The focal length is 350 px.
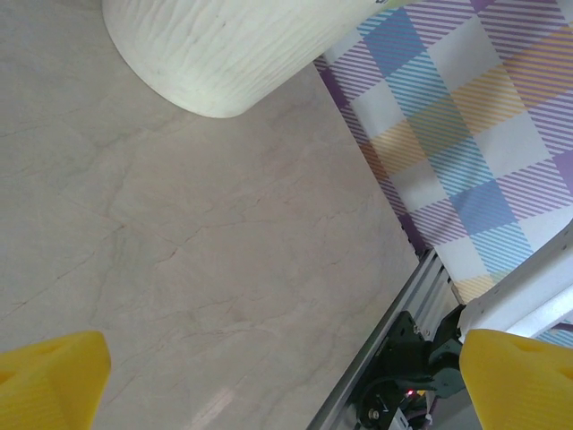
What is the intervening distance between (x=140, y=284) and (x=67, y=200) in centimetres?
9.5

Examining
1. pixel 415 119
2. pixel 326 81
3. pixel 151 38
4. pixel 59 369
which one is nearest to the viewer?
pixel 59 369

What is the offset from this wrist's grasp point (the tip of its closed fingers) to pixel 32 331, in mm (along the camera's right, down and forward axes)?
(-182, 48, 161)

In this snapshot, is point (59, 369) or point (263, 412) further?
point (263, 412)

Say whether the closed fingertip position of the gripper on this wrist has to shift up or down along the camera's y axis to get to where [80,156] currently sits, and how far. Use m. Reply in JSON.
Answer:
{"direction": "up", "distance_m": 0.090}

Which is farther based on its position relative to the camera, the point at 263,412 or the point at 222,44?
the point at 263,412

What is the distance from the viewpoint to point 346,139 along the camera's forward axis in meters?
0.650

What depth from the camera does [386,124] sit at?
0.708 metres

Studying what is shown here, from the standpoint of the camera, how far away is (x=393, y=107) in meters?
0.687

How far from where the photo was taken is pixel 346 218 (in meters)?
0.565

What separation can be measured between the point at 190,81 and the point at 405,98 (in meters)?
0.454

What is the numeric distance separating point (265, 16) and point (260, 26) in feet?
0.038

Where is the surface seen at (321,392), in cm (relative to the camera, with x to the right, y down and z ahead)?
(4.8, 20.8, 41.2)

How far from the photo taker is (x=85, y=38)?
0.361m

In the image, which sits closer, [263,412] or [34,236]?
[34,236]

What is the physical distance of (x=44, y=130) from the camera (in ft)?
1.000

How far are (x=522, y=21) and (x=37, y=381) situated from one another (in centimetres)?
70.4

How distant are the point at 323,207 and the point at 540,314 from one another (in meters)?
0.293

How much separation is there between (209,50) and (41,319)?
269 millimetres

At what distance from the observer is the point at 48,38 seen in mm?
336

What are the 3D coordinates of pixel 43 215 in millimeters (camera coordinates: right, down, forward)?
(-193, -1, 282)

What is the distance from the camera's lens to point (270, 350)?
0.384 meters

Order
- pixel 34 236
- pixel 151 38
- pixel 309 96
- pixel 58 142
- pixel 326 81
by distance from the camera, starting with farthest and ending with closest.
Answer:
pixel 326 81 → pixel 309 96 → pixel 151 38 → pixel 58 142 → pixel 34 236

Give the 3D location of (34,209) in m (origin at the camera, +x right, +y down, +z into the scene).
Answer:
(-0.198, -0.006, 0.280)

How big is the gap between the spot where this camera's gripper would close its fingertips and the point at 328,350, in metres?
0.377

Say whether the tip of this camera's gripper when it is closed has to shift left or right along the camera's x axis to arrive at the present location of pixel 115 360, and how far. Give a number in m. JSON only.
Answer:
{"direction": "left", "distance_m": 0.135}

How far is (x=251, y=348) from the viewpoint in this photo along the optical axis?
36.9 cm
